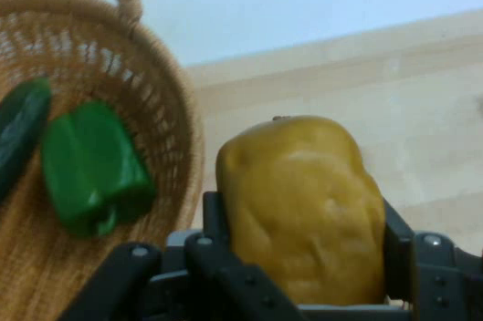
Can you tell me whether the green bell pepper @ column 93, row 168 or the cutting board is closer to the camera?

the green bell pepper

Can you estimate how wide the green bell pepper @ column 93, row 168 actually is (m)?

around 0.060 meters

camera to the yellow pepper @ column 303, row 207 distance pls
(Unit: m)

around 0.147 meters

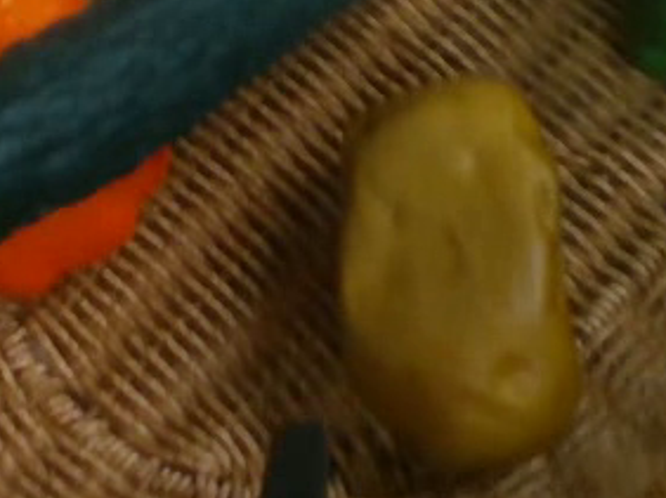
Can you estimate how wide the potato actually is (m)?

around 0.051 meters

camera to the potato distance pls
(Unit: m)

around 0.316 meters

